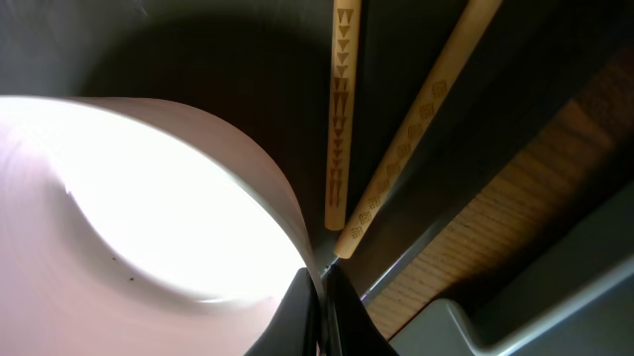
From where this photo was taken, how far away is pixel x=392, y=23? Give it in centimeters. Roughly is fine.
Answer:
Approx. 9 centimetres.
the depth at pixel x=568, y=170? Give it in centimeters. Roughly is fine.
Answer:
Approx. 11 centimetres.
depth from camera for pixel x=131, y=290
Give it in centimeters. Roughly is fine.
Answer:
Approx. 14 centimetres.
How far back from the lens is pixel x=599, y=57? Give it in centimeters. Roughly is fine.
Answer:
Approx. 9 centimetres.
Please tell me the depth of pixel x=359, y=266 as seen from the camera. Give it in centimeters. Roughly is fine.
Answer:
Approx. 13 centimetres.
Less than 20 centimetres from the camera: is that where pixel x=530, y=19 is?
Answer:
Yes.
What's the distance between pixel x=392, y=23 and pixel x=530, y=19? Give it in centimeters. Roughly is fine.
Answer:
Approx. 4 centimetres.
How far into the scene is pixel x=348, y=265, counting from the camera? Give it in centimeters. Roughly is fine.
Answer:
Approx. 13 centimetres.
